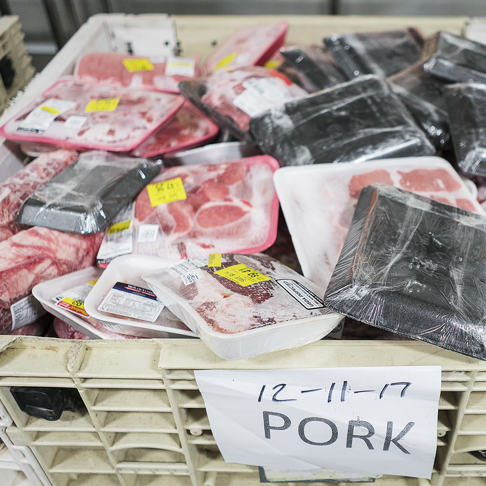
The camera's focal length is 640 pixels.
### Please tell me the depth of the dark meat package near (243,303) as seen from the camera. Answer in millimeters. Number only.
674

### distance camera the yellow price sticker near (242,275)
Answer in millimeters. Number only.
733

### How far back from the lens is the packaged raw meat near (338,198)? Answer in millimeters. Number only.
893

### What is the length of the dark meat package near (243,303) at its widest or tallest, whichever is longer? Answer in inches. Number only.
8

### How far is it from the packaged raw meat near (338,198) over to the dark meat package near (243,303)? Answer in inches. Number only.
11

